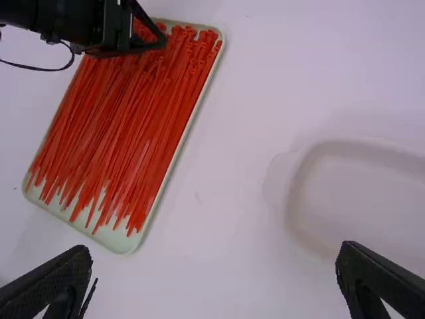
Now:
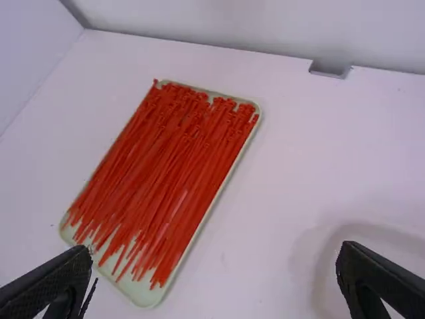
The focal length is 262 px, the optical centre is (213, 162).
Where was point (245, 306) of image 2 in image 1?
[223, 238]
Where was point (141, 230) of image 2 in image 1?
[109, 180]
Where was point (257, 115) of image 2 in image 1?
[220, 41]
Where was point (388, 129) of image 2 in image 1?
[359, 41]
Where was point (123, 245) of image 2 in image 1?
[93, 198]
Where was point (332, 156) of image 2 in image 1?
[302, 76]
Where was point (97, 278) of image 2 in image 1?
[71, 233]
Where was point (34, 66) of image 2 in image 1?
out of view
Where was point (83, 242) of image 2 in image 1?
[51, 201]
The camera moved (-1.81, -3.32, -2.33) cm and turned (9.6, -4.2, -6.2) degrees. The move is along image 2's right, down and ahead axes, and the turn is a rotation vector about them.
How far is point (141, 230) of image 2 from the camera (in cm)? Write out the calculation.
Match in image 1: (109, 180)
Lens distortion: small
With the camera's turn undone = (109, 180) rotated by (-9.6, 4.2, 6.2) degrees = (125, 213)
Disparity in y = 213 - 230 = -17 px
Pixels from centre = 213 - 162 = 51 px
Depth = (focal length · move down - pixels from centre · move ahead) / disparity = (262 · (-3.32) - 51 · (-2.33)) / (-17) = (-869.84 - (-118.83)) / (-17) = -751.01 / (-17) = 44.2 cm
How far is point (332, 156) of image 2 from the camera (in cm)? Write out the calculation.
Match in image 1: (302, 76)
Lens distortion: small
With the camera's turn undone = (302, 76) rotated by (-9.6, 4.2, 6.2) degrees = (327, 132)
Disparity in y = 132 - 156 = -24 px
Pixels from centre = 132 - 162 = -30 px
Depth = (focal length · move down - pixels from centre · move ahead) / disparity = (262 · (-3.32) - (-30) · (-2.33)) / (-24) = (-869.84 - 69.9) / (-24) = -939.74 / (-24) = 39.2 cm
